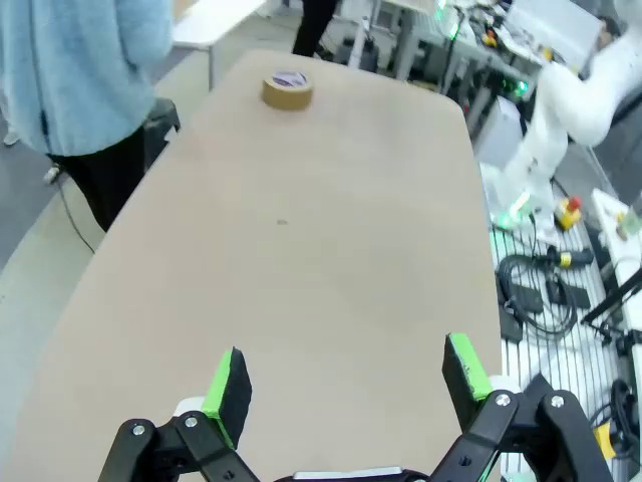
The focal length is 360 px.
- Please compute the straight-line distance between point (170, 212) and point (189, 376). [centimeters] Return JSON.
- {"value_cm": 24.8}
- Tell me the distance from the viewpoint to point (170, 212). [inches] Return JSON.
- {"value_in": 19.8}
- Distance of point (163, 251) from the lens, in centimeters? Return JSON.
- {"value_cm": 46.2}
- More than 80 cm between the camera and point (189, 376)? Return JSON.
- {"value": false}
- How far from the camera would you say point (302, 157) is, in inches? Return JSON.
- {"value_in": 24.7}
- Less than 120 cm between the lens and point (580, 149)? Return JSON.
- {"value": false}
